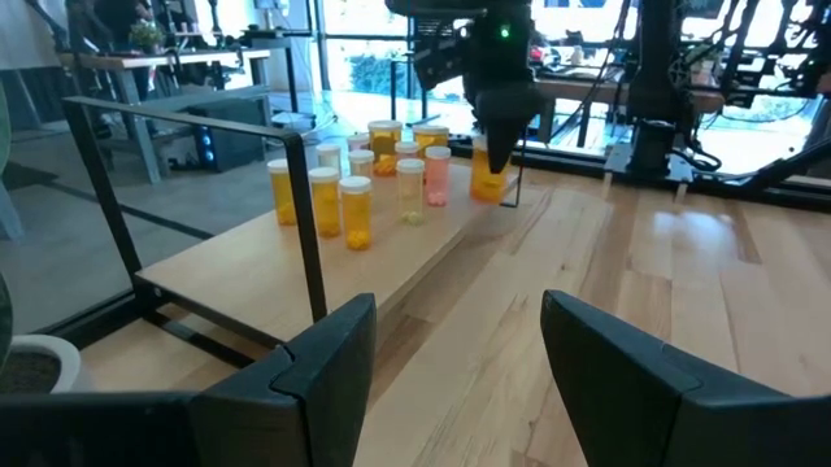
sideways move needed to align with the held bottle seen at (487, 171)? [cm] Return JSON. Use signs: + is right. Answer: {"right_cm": 6.6}
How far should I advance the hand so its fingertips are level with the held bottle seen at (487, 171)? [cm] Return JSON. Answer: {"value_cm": 37.8}
